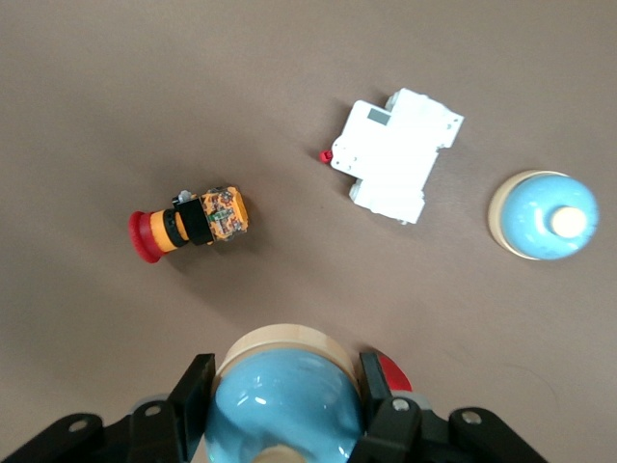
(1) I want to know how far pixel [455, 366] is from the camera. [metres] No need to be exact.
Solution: 0.30
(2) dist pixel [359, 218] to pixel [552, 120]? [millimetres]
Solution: 153
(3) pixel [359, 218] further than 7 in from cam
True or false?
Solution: true
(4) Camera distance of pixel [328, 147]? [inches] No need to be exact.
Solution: 11
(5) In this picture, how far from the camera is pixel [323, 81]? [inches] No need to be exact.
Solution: 10
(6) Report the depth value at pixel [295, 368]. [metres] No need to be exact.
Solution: 0.13
